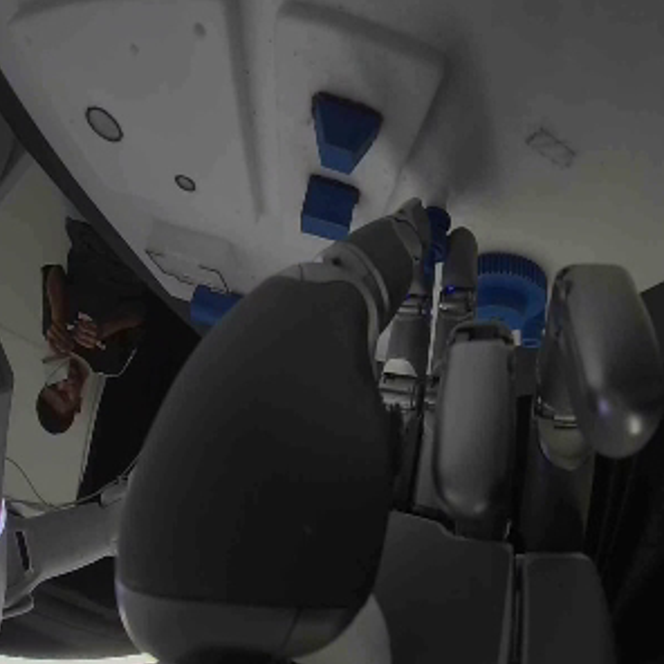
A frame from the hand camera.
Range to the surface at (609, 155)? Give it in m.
0.075 m.
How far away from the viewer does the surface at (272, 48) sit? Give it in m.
0.086 m.
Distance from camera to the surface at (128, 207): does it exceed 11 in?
Nope.
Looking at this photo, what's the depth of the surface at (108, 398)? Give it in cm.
135.7 cm.
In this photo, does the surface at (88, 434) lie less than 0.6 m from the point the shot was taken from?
Nope.
